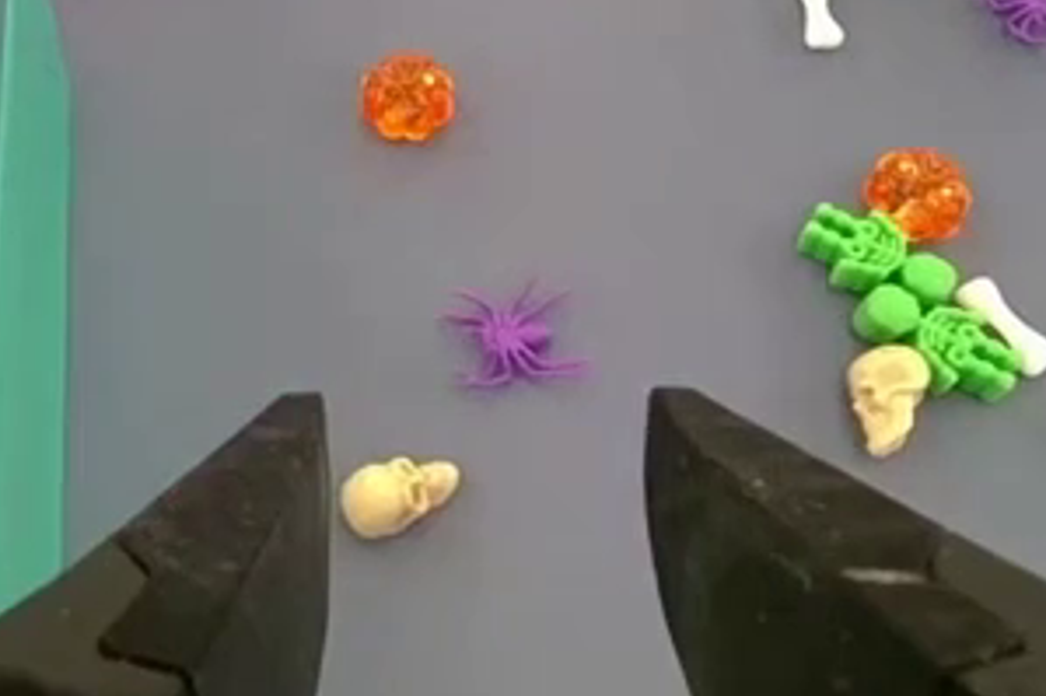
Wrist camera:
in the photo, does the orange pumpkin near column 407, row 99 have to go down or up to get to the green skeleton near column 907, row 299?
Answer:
Down
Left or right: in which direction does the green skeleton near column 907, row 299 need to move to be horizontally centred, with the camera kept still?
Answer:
Left
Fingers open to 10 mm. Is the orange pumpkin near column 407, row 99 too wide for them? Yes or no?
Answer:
Yes
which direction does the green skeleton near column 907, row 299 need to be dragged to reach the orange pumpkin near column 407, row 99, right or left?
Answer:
Left
